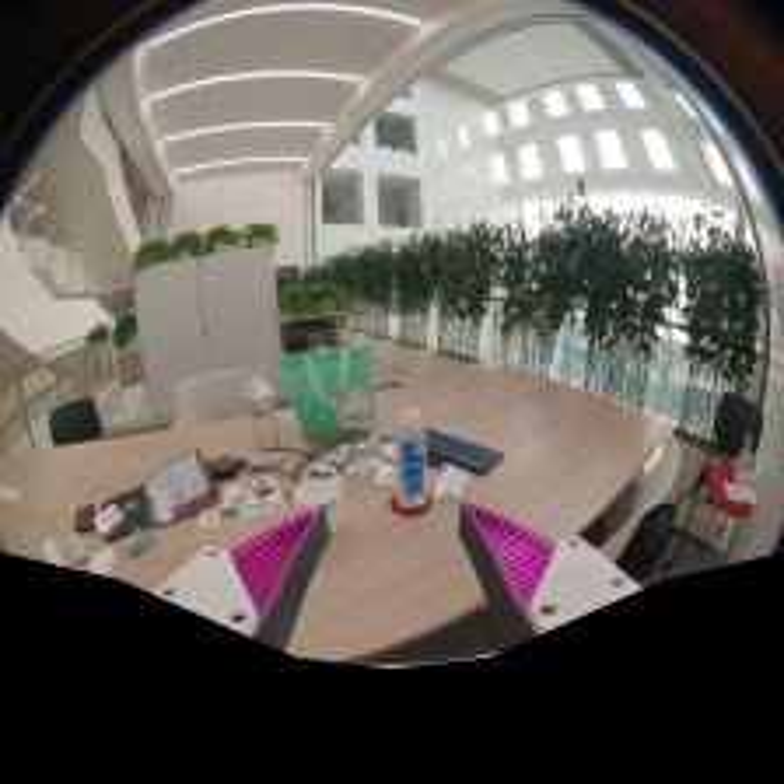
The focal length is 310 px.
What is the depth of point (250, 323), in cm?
267.4
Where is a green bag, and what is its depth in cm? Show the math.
Pixel: (330, 393)
Opposite edges: (293, 398), (372, 387)
Size in the image = √((372 - 293)² + (398 - 387)²) = 80 px
Real size ≈ 23.8 cm
Depth = focal length · real size / size in the image = 310 · 23.8 / 80 = 92.2 cm
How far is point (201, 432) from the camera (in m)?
0.946
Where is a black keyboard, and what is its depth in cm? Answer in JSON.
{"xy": [474, 460], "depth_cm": 75.0}
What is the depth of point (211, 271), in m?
2.365
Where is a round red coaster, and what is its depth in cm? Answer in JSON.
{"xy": [397, 509], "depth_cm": 58.8}
